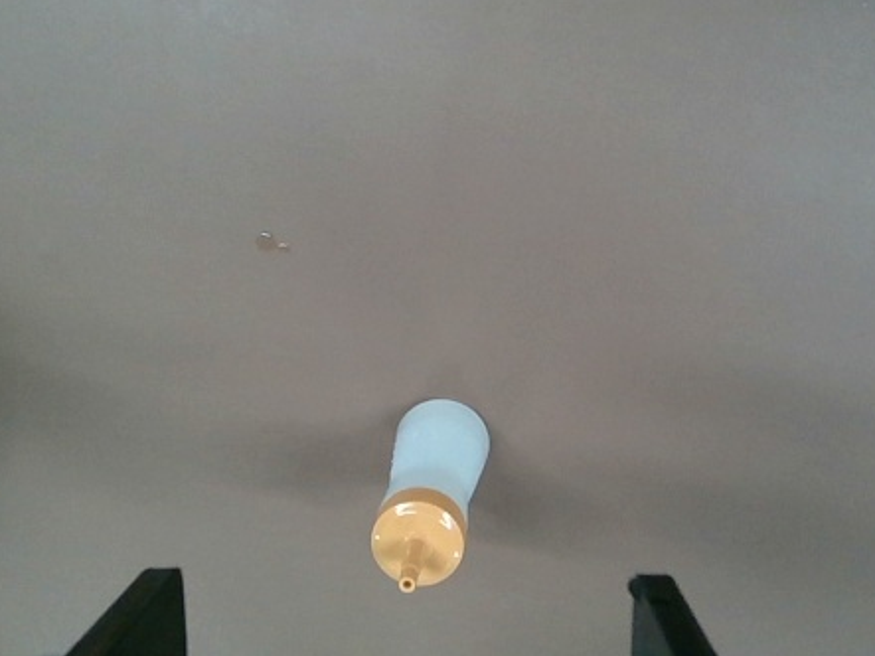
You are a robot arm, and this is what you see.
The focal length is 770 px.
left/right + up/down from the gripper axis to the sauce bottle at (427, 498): left by 8 mm, down by 78 mm
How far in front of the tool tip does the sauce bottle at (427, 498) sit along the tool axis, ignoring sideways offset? 264 mm
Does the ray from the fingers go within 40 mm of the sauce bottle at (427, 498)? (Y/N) N
